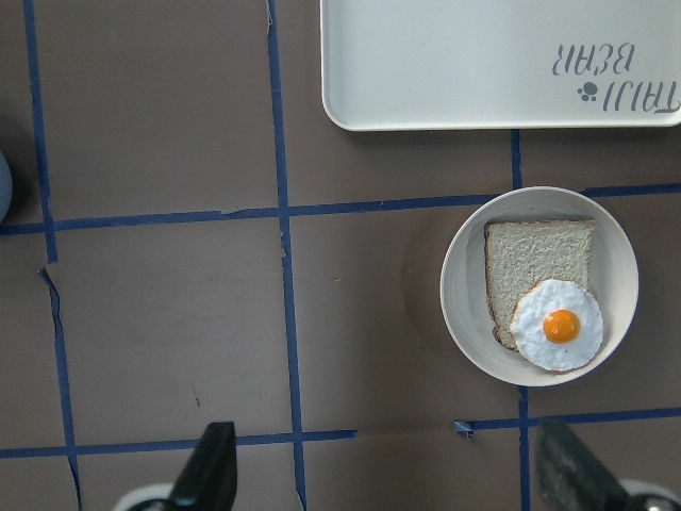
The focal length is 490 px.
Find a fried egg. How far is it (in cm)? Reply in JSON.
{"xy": [557, 322], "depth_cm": 48.5}
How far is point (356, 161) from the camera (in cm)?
50.6
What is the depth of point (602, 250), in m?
0.505
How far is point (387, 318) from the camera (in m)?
0.517
